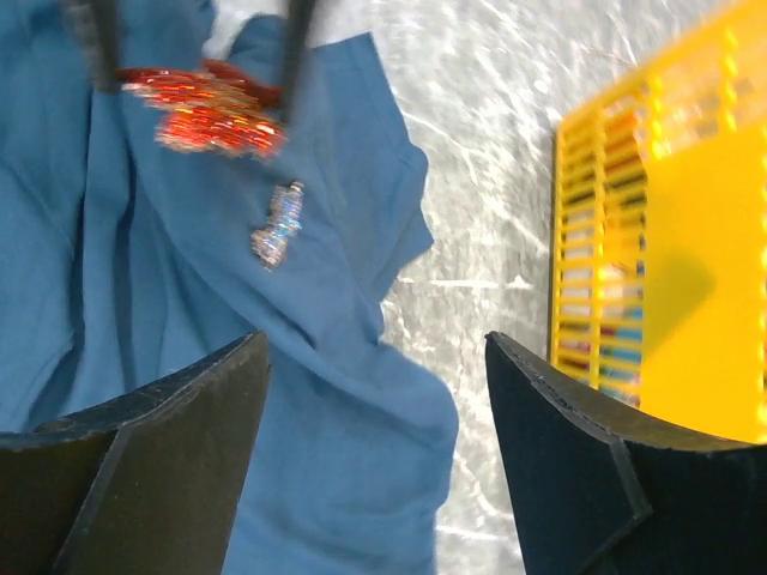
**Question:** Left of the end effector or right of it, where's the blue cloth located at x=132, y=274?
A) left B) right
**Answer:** A

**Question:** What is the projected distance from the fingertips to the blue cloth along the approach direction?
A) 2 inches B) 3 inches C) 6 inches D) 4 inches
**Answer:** D

